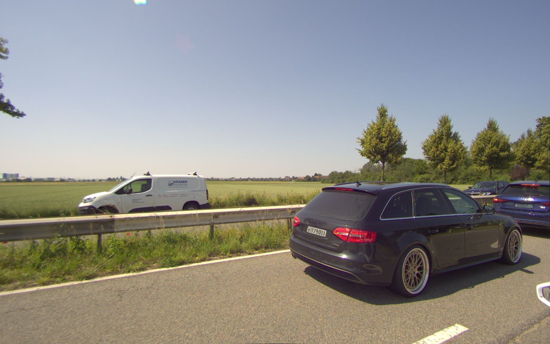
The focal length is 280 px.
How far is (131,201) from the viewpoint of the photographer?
10.5 meters

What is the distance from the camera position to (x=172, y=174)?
1151cm

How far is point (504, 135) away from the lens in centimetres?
4159

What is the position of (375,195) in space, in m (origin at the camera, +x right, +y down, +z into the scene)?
(1.29, 0.27, 3.70)

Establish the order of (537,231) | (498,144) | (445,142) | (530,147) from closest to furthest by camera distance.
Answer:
(537,231)
(445,142)
(498,144)
(530,147)

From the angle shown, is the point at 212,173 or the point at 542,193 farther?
the point at 212,173

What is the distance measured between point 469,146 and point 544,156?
84.4 ft

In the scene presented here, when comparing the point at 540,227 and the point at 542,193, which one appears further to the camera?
the point at 540,227

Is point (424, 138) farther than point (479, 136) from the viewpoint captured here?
No

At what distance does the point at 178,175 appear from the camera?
11548 millimetres

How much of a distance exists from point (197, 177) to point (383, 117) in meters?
24.5

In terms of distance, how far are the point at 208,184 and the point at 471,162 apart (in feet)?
153

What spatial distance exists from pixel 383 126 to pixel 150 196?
24.6 m

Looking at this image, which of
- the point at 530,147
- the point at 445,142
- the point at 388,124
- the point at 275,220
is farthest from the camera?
the point at 530,147

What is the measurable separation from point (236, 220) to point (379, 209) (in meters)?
3.37

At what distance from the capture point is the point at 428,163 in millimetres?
37322

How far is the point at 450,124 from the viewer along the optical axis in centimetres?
3665

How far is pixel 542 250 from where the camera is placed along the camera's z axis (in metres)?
5.75

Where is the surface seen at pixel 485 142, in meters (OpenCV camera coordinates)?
(31.04, -4.57, 42.02)

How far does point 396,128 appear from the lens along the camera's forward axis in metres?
28.9

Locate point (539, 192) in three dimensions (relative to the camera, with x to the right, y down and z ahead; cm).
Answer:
(671, 46, 722)

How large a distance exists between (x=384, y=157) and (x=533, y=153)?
1429 inches

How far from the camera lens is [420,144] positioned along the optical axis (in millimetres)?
38211
